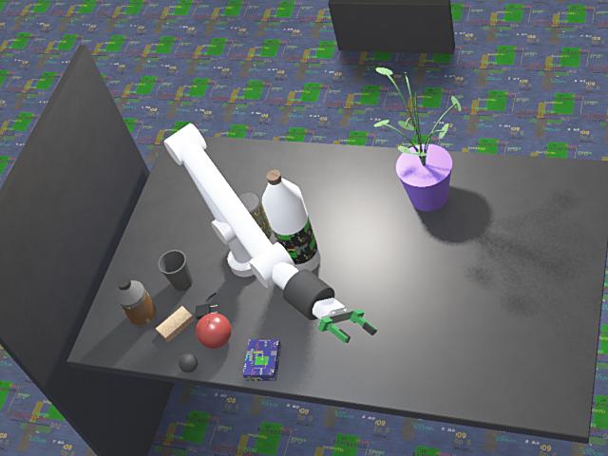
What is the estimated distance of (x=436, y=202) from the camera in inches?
90.11

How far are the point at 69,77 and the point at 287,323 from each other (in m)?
0.828

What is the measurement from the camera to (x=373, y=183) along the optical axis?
94.64 inches

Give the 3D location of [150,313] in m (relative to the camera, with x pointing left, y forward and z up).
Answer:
(0.358, 2.256, -0.200)

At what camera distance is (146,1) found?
4.404 meters

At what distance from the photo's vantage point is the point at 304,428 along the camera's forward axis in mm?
2948

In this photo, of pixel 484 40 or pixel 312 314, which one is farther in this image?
pixel 484 40

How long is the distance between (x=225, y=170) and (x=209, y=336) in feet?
1.797

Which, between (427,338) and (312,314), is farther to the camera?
(427,338)

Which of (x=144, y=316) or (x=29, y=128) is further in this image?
(x=29, y=128)

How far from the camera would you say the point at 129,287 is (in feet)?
7.172

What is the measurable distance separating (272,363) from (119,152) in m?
0.869

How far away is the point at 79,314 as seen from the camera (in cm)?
254.4

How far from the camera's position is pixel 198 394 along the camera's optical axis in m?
3.096

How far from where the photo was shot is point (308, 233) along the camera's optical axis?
7.192 ft

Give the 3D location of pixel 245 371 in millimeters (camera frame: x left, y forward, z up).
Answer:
(128, 2117, -315)

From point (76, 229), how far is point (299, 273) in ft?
2.825
